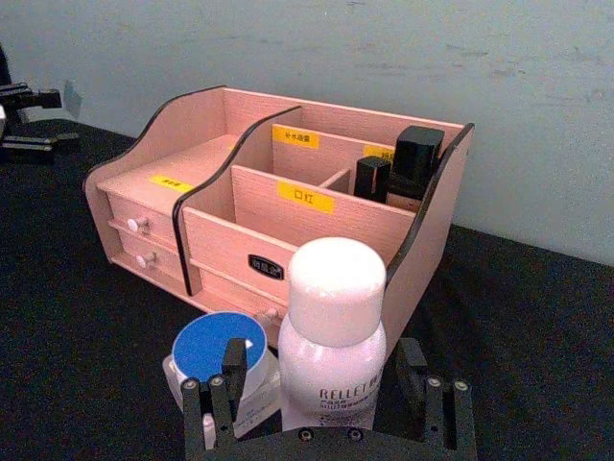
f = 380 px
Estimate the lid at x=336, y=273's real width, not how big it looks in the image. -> roughly 1.3 in
